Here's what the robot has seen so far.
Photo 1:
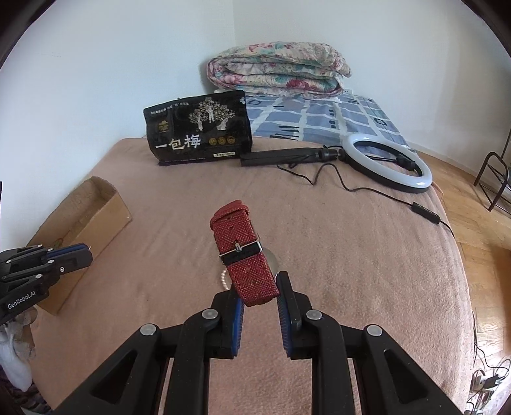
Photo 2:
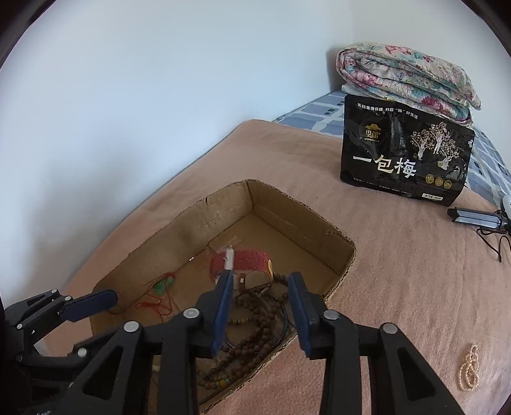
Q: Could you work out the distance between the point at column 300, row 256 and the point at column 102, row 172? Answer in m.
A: About 0.363m.
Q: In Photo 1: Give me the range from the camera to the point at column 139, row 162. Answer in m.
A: About 0.482m.
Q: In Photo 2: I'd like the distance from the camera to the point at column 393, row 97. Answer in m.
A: About 0.671m.
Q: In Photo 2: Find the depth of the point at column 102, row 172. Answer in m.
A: About 0.290m.
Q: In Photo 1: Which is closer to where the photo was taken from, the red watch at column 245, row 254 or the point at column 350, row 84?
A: The red watch at column 245, row 254.
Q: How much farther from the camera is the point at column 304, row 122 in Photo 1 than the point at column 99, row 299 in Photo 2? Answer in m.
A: 0.531m.
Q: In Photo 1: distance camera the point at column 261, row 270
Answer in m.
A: About 0.087m.
